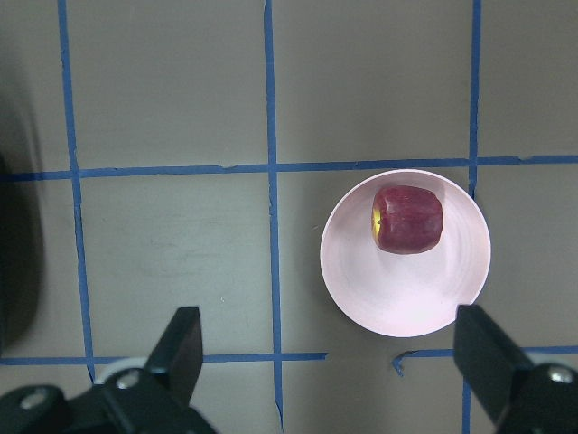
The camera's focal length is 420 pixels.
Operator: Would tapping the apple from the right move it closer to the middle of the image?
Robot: yes
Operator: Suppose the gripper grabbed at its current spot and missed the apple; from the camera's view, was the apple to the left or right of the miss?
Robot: right
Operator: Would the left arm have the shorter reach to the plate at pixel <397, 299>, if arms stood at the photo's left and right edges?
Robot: no
